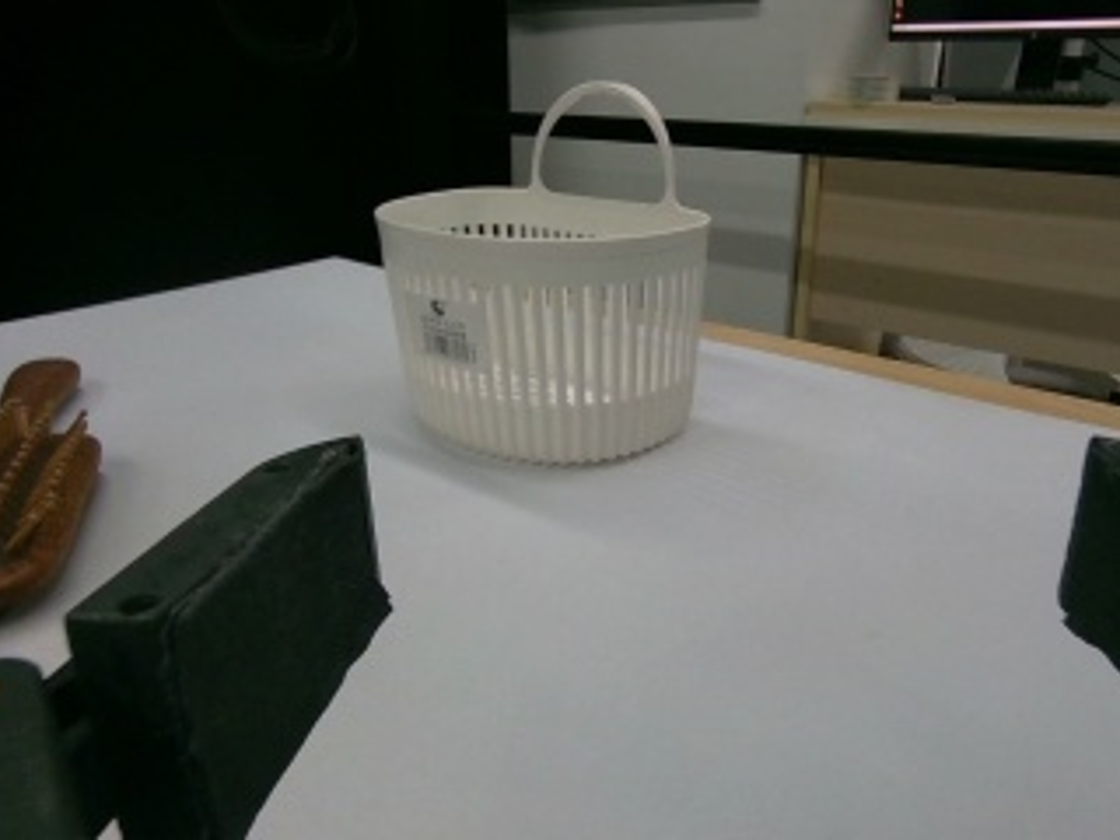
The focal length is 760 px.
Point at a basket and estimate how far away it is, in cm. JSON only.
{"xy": [544, 281], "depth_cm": 29.6}
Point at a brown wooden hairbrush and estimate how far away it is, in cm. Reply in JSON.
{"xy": [5, 474], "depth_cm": 26.4}
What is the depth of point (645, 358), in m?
0.327
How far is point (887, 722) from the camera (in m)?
0.203
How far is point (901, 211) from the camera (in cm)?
140.5
